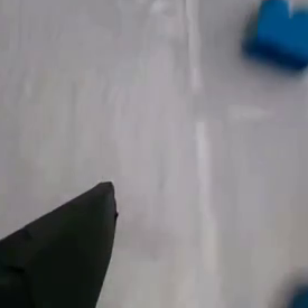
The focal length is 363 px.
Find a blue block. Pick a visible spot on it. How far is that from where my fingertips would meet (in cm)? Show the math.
Where the fingertips would meet: pixel (220, 206), depth ≈ 10.9 cm
Blue block: pixel (283, 32), depth ≈ 31.8 cm
Forward = object depth − fingertip depth = 31.8 − 10.9 = 20.9 cm
Right of the fingertips ≈ 7.6 cm
Down from the fingertips ≈ -11.7 cm
Straight-line distance = √(forward² + right² + down²) = √(20.9² + 7.6² + (-11.7)²) = 25.1 cm
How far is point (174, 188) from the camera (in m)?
0.303
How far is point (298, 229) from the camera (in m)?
0.324
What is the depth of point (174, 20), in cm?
33.1
